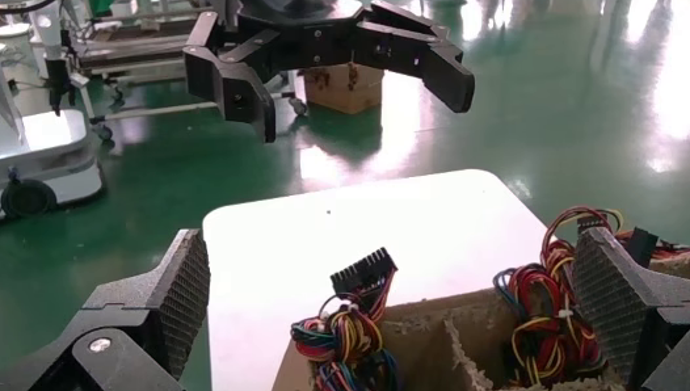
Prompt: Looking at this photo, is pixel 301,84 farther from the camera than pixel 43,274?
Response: yep

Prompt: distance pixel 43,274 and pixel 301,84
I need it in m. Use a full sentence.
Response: The direct distance between pixel 43,274 and pixel 301,84 works out to 1.75 meters.

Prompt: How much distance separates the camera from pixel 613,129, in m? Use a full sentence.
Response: The camera depth at pixel 613,129 is 2.85 meters.

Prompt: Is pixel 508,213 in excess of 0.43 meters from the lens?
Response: yep

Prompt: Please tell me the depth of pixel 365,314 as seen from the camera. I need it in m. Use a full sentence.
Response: Pixel 365,314 is at a depth of 0.40 meters.

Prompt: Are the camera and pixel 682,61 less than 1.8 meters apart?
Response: nope

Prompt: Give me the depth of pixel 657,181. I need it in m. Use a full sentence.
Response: From the lens, pixel 657,181 is about 2.44 meters away.

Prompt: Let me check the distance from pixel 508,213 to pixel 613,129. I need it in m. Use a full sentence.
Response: Pixel 613,129 lies at a distance from pixel 508,213 of about 2.12 meters.

